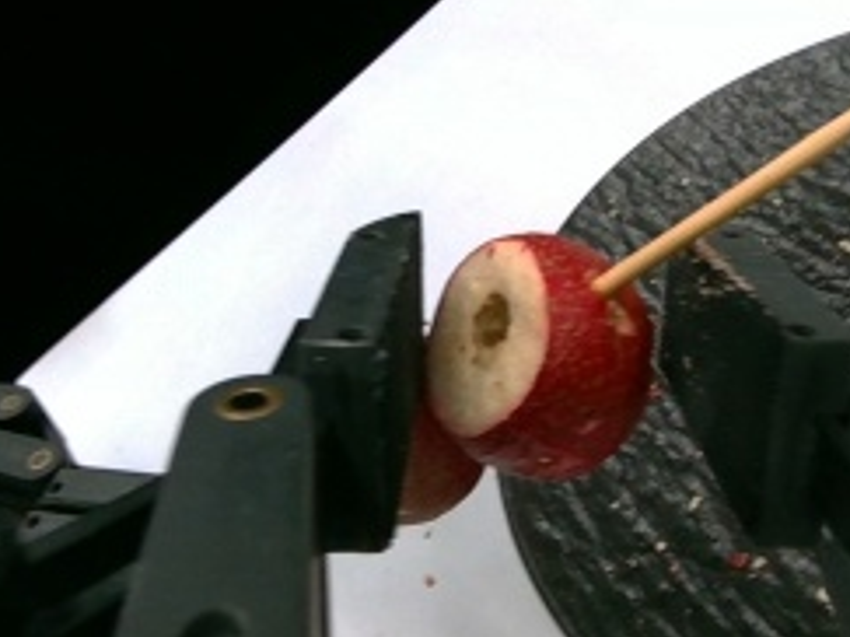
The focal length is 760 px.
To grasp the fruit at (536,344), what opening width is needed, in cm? 2.8 centimetres
